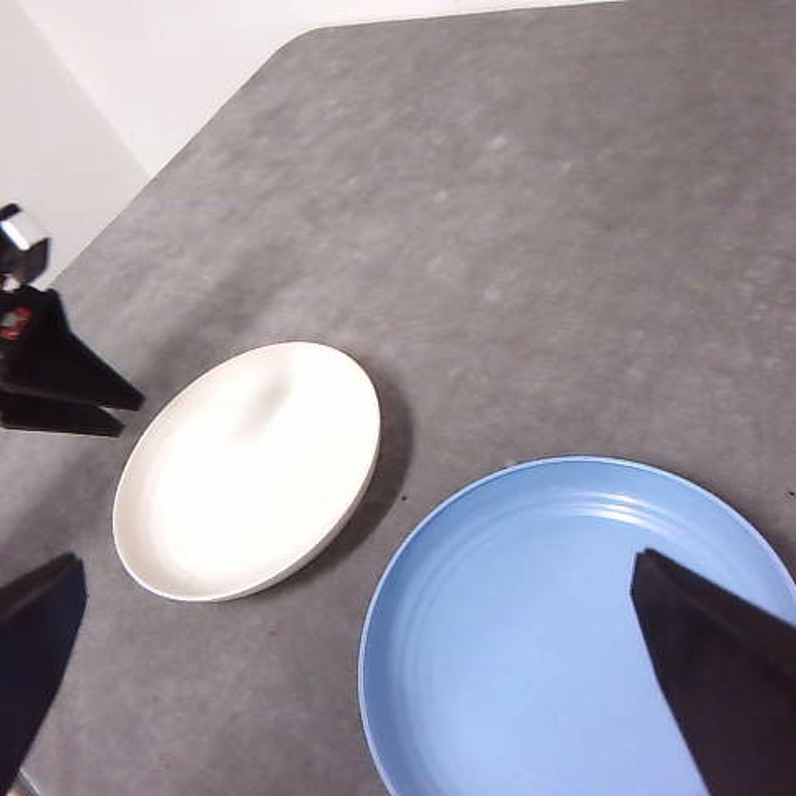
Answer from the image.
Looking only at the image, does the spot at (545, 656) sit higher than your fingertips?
no
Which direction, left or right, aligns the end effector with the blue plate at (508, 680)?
right
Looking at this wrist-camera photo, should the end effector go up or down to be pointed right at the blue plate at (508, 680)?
down
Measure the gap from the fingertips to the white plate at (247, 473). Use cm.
approx. 39.6 cm
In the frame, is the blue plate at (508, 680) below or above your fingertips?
below
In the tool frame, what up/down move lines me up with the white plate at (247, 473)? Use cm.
down by 16.3 cm
